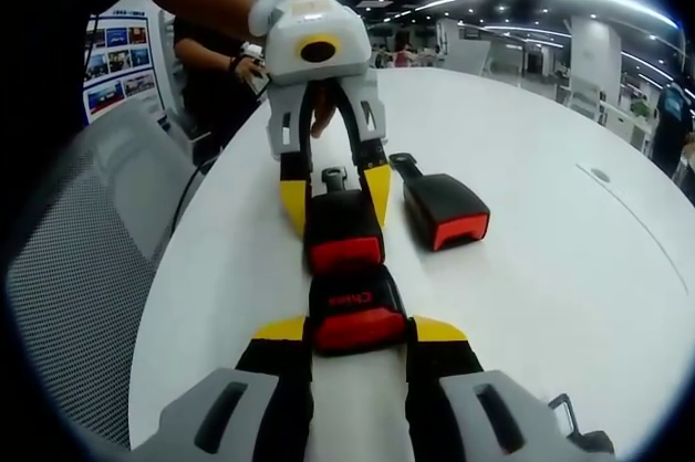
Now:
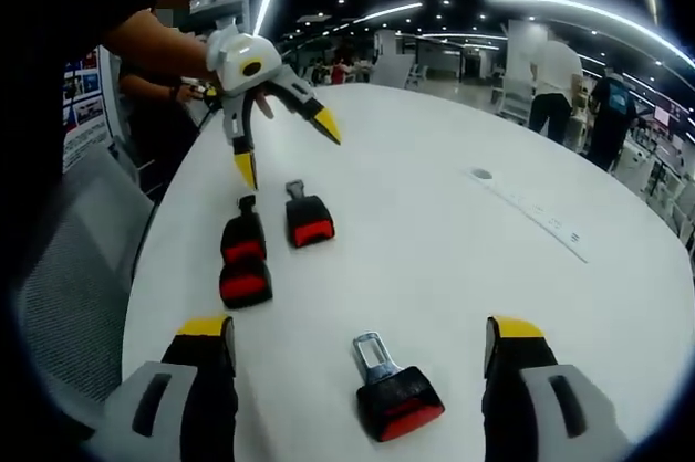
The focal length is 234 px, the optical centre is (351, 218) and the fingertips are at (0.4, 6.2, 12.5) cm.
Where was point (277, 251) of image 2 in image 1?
[397, 253]
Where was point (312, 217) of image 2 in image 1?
[462, 208]
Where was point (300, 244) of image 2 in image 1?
[437, 246]
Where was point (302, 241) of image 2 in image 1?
[441, 242]
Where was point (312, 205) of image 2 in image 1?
[453, 188]
